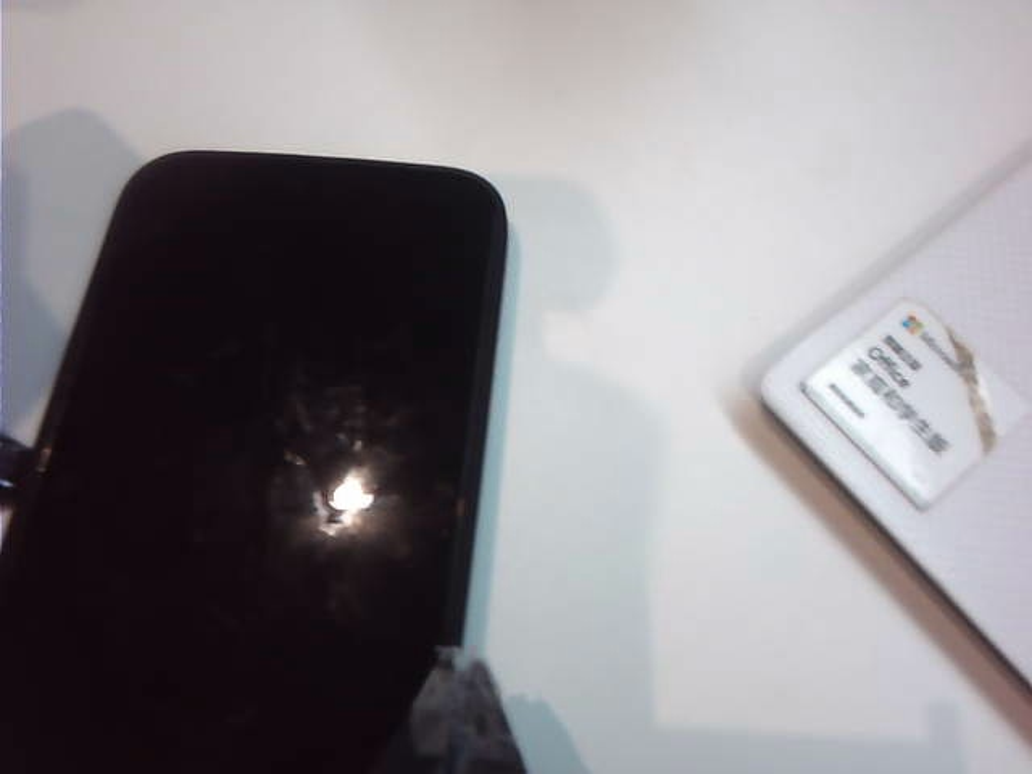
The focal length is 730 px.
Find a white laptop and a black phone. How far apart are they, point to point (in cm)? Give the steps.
White laptop: pixel (919, 468), depth ~ 13.0 cm
Black phone: pixel (260, 486), depth ~ 12.9 cm
Offset across the image ~ 11.6 cm
Depth offset = 13.0 - 12.9 = 0.1 cm
Total distance = sqrt(offset across the image**2 + depth offset**2) = sqrt(11.6**2 + 0.1**2) = 11.6 cm
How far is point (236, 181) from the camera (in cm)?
15.1
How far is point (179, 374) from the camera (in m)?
0.136
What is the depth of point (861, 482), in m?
0.130
